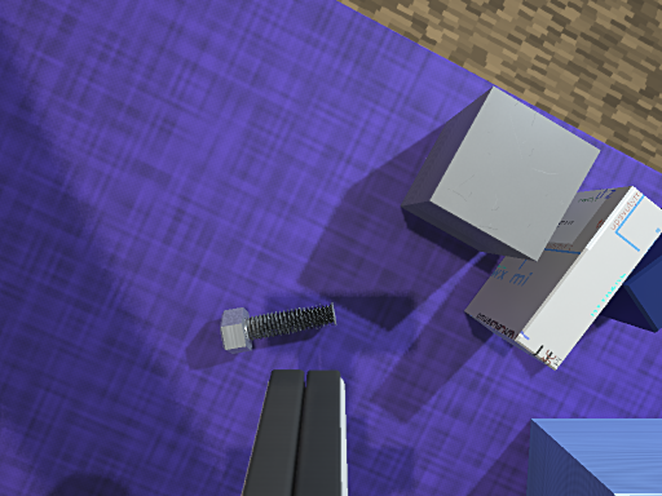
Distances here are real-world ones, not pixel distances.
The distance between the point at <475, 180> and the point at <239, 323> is 116 millimeters.
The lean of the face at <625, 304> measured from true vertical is 0 deg.
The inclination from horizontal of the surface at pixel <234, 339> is 0 deg.
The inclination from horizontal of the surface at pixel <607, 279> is 0 deg.
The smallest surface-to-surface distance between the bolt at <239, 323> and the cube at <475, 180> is 58 millimeters.
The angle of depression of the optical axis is 85 deg.
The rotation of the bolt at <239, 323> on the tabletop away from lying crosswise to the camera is 9 deg.
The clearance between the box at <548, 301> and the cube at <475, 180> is 12 millimeters.
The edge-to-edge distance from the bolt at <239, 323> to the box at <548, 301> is 66 millimeters.
